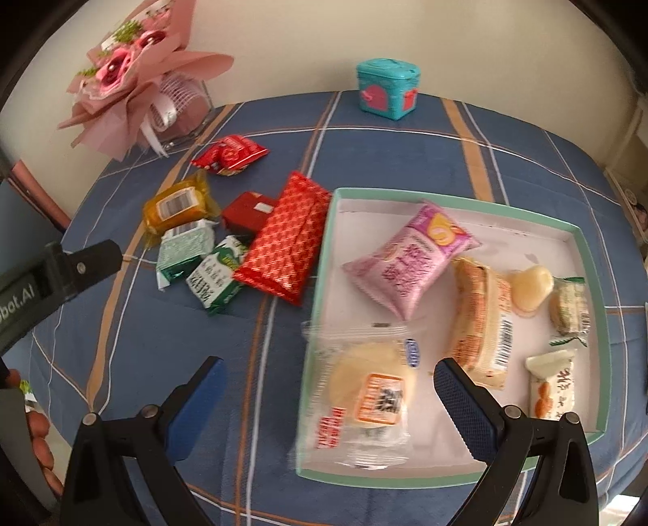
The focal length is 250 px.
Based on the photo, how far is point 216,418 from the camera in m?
0.171

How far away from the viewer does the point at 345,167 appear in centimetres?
26.2

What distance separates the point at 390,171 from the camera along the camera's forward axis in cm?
25.3

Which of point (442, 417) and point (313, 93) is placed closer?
point (442, 417)

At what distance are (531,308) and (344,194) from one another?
0.202 m

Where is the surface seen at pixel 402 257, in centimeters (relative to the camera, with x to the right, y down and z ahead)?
(5.3, -1.9, 17.0)

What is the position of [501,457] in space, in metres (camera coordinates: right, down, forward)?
(0.047, 0.047, 0.043)

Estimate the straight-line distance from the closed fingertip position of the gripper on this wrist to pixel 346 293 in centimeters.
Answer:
8.0

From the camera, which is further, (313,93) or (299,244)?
(313,93)

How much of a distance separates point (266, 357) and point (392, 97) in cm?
36.1

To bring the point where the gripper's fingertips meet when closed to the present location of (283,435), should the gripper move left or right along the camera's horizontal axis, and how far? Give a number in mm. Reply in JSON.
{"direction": "left", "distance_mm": 35}

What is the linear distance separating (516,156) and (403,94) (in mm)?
191

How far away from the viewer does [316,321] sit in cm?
17.0

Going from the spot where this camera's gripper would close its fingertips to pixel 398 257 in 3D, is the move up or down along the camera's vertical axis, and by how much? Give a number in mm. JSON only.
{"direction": "up", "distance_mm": 56}

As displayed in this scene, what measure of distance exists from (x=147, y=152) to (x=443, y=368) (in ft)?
1.963

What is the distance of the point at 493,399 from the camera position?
0.067 metres

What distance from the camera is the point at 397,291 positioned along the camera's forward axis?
0.168 m

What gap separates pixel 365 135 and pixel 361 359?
285mm

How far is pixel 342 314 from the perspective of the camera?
195 mm

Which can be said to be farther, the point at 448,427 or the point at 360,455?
the point at 448,427

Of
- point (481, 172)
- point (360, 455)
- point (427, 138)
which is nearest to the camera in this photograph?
point (360, 455)

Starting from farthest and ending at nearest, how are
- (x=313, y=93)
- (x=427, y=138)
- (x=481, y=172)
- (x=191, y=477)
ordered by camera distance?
(x=313, y=93), (x=427, y=138), (x=481, y=172), (x=191, y=477)

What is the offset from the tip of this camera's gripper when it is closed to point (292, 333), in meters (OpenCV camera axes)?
(-0.030, 0.003, 0.067)

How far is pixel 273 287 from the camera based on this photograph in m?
0.194

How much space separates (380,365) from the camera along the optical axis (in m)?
0.132

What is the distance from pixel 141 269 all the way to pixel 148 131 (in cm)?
23.3

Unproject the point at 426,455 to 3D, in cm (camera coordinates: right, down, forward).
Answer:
(7.3, 12.7, 14.3)
